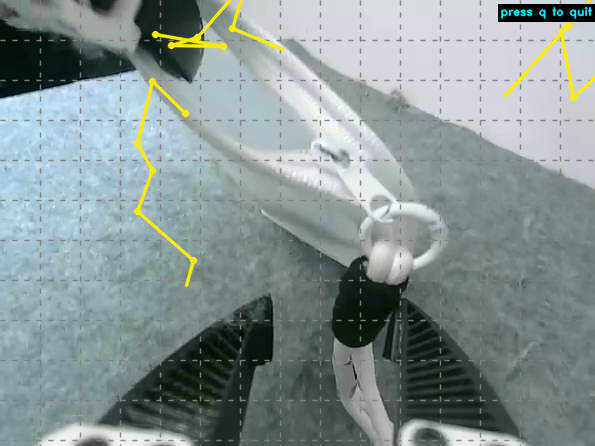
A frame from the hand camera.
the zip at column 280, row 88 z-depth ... 6 inches.
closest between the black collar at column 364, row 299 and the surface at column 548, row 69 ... The black collar at column 364, row 299.
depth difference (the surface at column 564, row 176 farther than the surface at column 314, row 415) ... 8 inches.
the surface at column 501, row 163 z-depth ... 18 inches.
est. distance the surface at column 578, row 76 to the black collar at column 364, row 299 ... 16 inches.
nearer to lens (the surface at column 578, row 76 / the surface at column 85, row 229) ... The surface at column 85, row 229.
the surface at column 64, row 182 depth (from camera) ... 16 inches.
